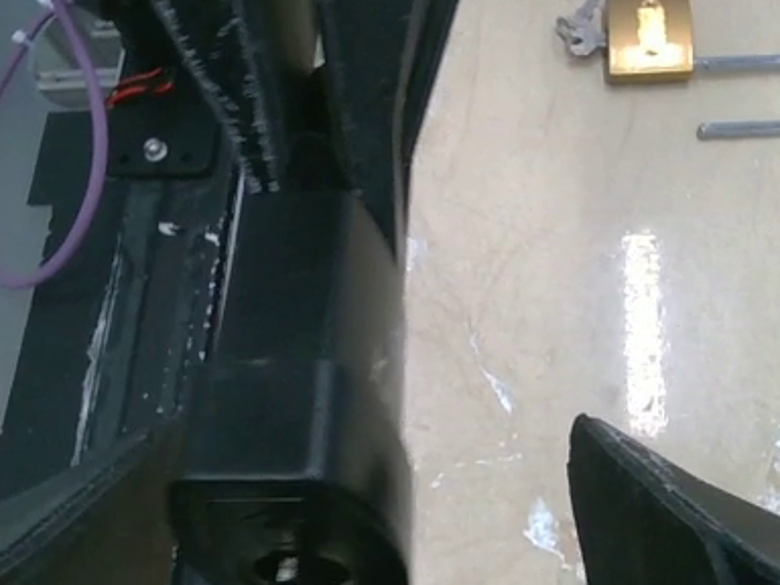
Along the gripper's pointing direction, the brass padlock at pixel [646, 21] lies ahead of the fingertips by 0.337m.
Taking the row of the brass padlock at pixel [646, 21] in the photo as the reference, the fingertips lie below it.
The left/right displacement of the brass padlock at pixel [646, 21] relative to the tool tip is 0.148m right.
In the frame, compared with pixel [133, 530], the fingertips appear higher.
